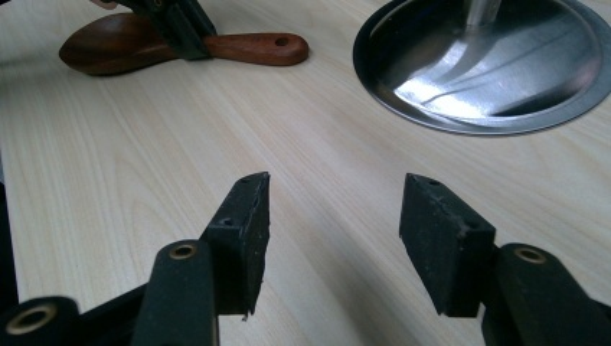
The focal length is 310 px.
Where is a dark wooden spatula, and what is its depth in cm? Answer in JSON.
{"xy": [117, 45], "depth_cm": 24.1}
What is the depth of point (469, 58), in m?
0.18
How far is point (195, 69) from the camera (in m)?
0.24
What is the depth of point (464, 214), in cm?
7.3
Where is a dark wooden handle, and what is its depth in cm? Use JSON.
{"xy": [274, 49], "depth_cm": 21.3}
